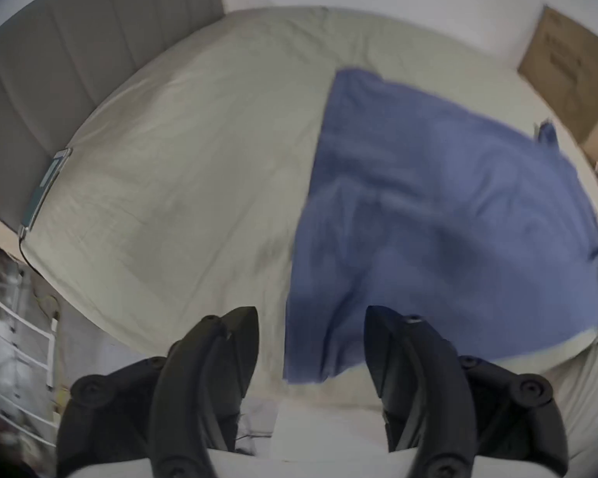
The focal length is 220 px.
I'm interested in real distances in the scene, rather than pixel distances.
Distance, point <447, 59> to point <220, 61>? About 53.2 centimeters.
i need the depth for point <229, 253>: About 16.4 centimeters.
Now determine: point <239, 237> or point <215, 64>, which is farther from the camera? Point <215, 64>.
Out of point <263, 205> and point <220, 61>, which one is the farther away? Point <220, 61>.
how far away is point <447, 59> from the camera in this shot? About 33.0 centimeters.
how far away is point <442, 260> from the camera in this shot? About 16.4 centimeters.
